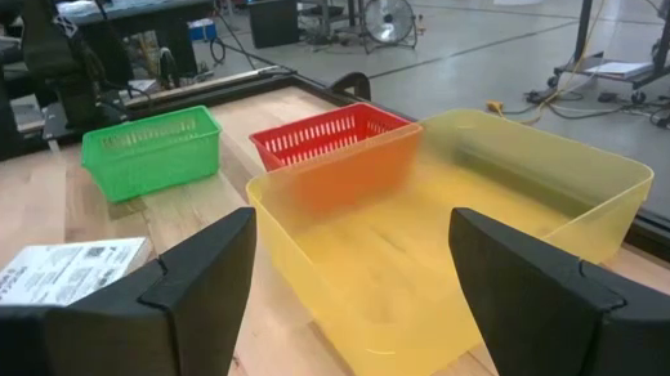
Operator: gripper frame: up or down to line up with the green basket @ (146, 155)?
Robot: down
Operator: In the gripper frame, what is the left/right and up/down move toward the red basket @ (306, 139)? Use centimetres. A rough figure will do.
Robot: left: 2 centimetres, down: 10 centimetres
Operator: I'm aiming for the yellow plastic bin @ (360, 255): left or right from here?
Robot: right
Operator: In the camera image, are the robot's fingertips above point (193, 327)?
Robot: yes
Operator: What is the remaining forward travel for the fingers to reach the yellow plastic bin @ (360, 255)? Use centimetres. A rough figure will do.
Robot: approximately 20 centimetres
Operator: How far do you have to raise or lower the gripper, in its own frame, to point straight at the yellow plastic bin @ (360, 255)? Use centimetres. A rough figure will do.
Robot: down: 15 centimetres
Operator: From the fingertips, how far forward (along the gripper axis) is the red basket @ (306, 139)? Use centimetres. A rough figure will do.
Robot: approximately 36 centimetres
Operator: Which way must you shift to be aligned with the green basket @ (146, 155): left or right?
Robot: left
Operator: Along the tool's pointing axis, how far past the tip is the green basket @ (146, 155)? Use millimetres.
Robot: approximately 332 millimetres
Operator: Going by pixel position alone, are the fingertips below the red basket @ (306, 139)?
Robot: yes
